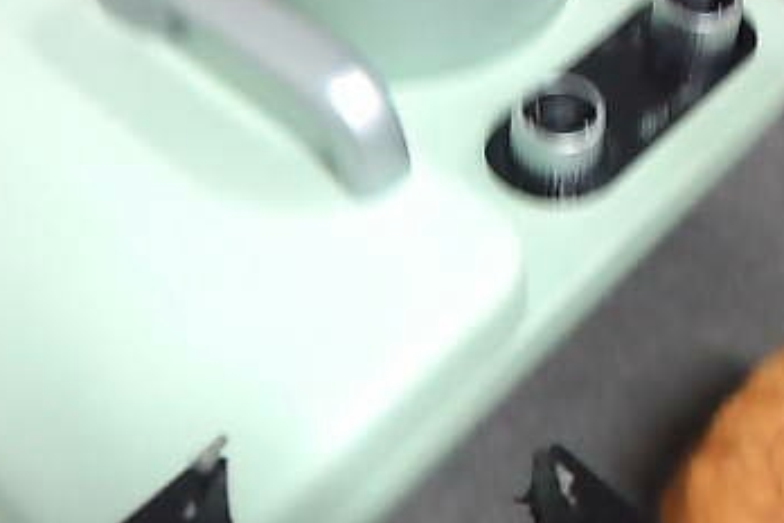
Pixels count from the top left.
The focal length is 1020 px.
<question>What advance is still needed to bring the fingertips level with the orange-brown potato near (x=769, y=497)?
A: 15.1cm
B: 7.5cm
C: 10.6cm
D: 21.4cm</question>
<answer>A: 15.1cm</answer>
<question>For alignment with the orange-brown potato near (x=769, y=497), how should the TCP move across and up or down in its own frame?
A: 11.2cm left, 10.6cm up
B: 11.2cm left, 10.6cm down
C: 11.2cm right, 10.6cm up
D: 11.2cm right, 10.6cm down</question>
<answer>D: 11.2cm right, 10.6cm down</answer>
